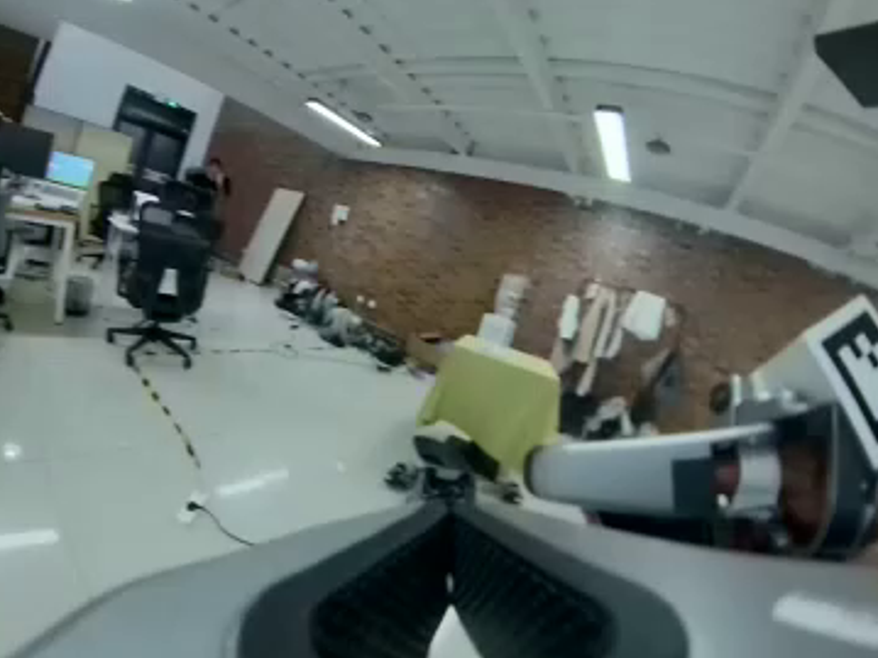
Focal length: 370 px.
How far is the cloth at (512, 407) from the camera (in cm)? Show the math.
Real size ≈ 67.5 cm
Endpoints: (438, 370), (556, 429)
Size in pixels = √((556 − 438)² + (429 − 370)²) = 132 px
Distance = focal length × real size ÷ size in pixels = 370 × 67.5 ÷ 132 = 189.2 cm
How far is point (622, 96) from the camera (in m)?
2.45
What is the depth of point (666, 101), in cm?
225.2
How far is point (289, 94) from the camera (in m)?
4.07
